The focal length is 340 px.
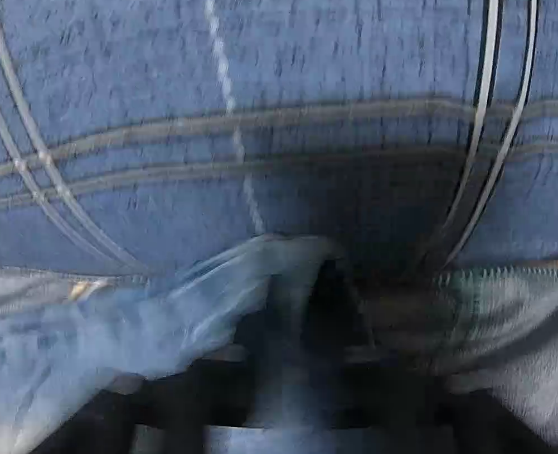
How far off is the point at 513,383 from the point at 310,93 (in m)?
0.158

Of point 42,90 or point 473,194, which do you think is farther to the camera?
point 473,194

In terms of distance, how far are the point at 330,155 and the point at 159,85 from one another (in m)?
0.044

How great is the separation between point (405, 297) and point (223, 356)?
83 millimetres

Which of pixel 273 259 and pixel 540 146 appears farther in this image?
pixel 273 259

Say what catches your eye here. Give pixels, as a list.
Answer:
- jeans (64,342)

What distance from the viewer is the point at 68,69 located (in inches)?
2.55

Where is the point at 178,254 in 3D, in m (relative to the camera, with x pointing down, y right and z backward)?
(0.010, -0.034, -0.115)

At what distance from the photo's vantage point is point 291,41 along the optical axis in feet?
0.200

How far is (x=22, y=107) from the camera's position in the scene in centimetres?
7.1

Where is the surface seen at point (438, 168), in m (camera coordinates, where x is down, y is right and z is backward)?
(-0.015, 0.042, -0.083)

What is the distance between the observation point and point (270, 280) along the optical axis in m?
0.112

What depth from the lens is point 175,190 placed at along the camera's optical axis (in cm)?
9.2

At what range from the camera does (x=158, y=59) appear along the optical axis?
6.4 centimetres

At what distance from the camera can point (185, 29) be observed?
0.196 ft

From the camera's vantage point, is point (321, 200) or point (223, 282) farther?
point (223, 282)

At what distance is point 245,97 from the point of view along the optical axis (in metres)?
0.071
